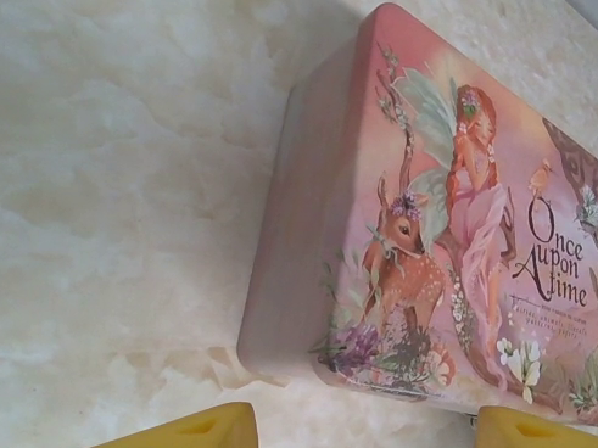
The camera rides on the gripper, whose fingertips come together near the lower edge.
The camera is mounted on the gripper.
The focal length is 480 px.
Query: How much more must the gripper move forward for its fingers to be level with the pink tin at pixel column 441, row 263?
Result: 0.126 m
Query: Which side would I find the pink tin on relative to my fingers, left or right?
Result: right
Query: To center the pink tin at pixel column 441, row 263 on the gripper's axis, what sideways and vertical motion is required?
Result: 0.034 m to the right, then 0.027 m down
